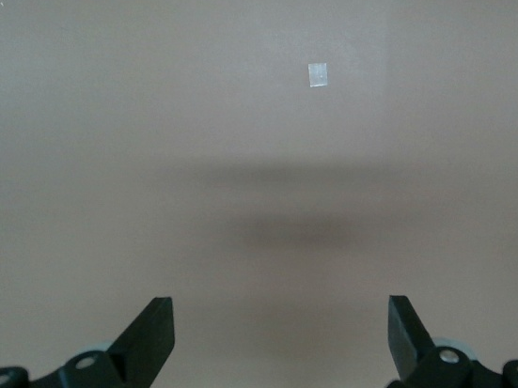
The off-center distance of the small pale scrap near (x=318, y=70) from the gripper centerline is 0.03 m right.
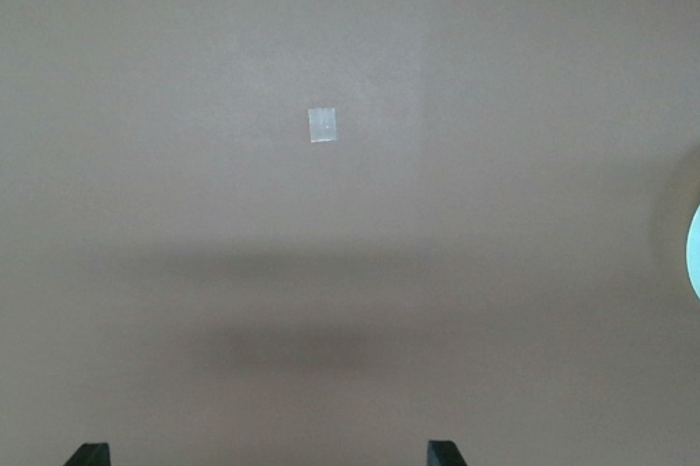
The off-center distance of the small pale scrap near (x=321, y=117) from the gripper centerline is 0.03 m right.
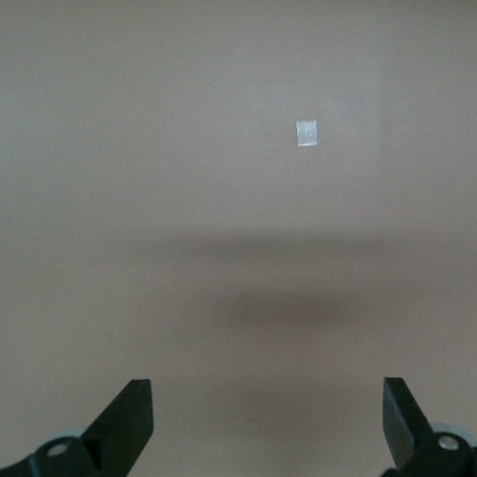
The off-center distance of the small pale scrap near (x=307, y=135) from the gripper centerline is 0.03 m right.
